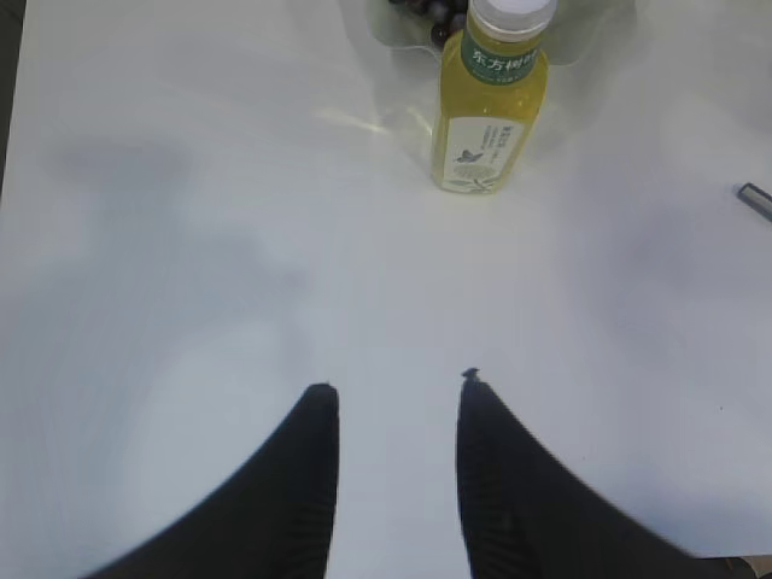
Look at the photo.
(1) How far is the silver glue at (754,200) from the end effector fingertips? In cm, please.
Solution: 43.7 centimeters
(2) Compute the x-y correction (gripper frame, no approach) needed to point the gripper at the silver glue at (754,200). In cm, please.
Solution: right 27.2 centimeters, then down 4.0 centimeters
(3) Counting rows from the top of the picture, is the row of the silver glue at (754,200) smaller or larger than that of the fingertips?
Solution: smaller
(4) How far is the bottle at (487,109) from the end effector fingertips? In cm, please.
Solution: 25.3 centimeters
